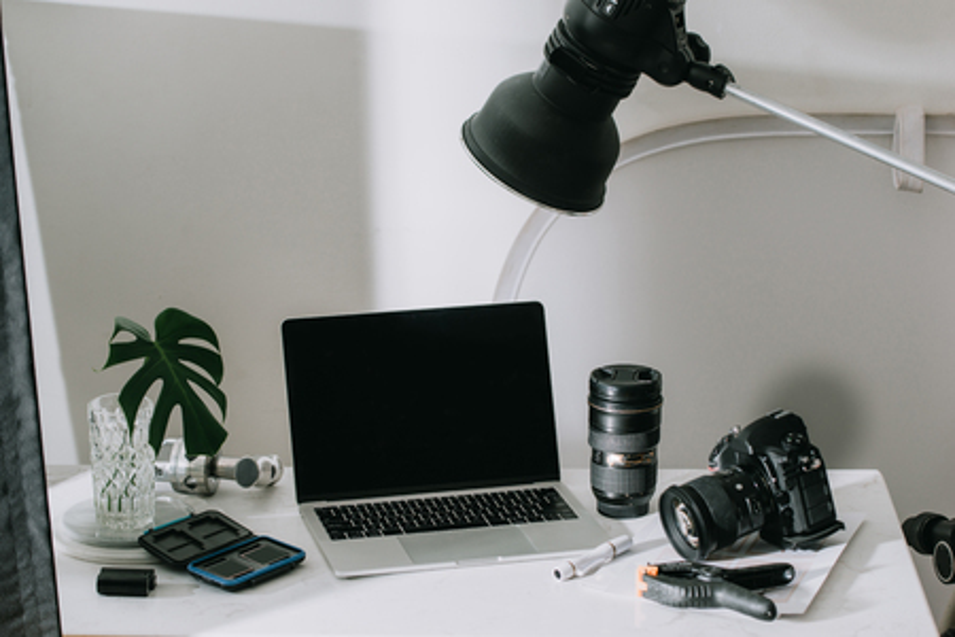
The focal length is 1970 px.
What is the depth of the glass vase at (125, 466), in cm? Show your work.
Edge pixels: (117, 394), (119, 538)
Real size parallel to the image plane ≈ 15.7 cm
Size in pixels = √((119 - 117)² + (538 - 394)²) = 144 px
Depth = focal length × real size / size in pixels = 1970 × 15.7 / 144 = 214.8 cm
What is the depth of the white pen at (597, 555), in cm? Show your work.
Edge pixels: (554, 577), (632, 542)
Real size parallel to the image plane ≈ 9.1 cm
Size in pixels = √((632 - 554)² + (577 - 542)²) = 85 px
Depth = focal length × real size / size in pixels = 1970 × 9.1 / 85 = 210.9 cm
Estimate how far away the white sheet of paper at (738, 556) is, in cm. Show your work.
Edge pixels: (585, 578), (838, 562)
Real size parallel to the image plane ≈ 26.9 cm
Size in pixels = √((838 - 585)² + (578 - 562)²) = 254 px
Depth = focal length × real size / size in pixels = 1970 × 26.9 / 254 = 208.6 cm
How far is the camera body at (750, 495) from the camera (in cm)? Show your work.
Edge pixels: (660, 521), (825, 466)
Real size parallel to the image plane ≈ 18.5 cm
Size in pixels = √((825 - 660)² + (521 - 466)²) = 174 px
Depth = focal length × real size / size in pixels = 1970 × 18.5 / 174 = 209.5 cm
